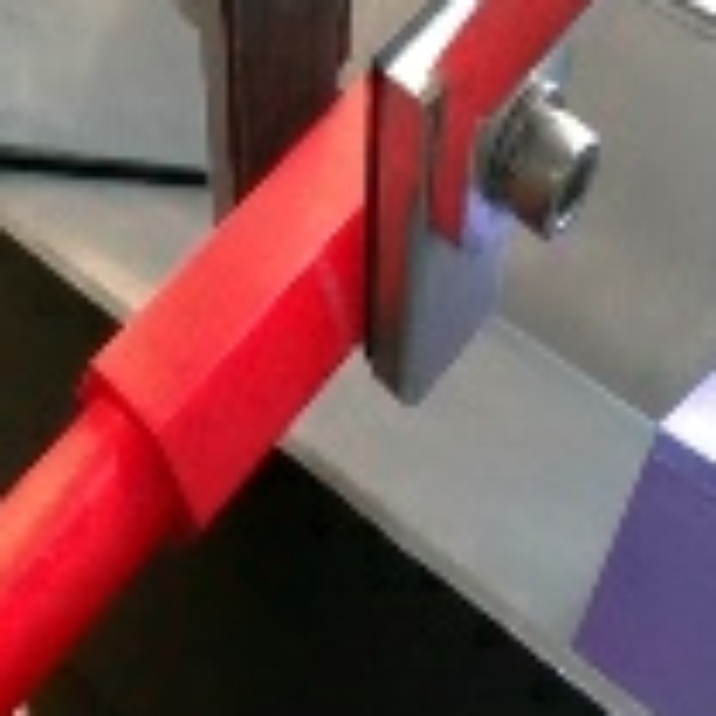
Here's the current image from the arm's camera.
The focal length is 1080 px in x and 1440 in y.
distance camera pixel (51, 292)
(in cm)
roughly 16.3 cm
From where the camera sits, does pixel (650, 375) lie nearer than the red peg at (120, 485)? (Y/N)
N
Find the depth of pixel (251, 430). (in cm)
roughly 13.2 cm
Which is the more faraway one, pixel (113, 485) or pixel (643, 629)?
pixel (643, 629)
Is pixel (51, 223) or pixel (712, 567) the nearer one?
pixel (712, 567)
what's the real distance pixel (712, 567) to the red peg at (120, 485)
(in cm)
roughly 16.3 cm
Now find how far pixel (51, 223) is from pixel (51, 292). (in cm)
roughly 20.7 cm
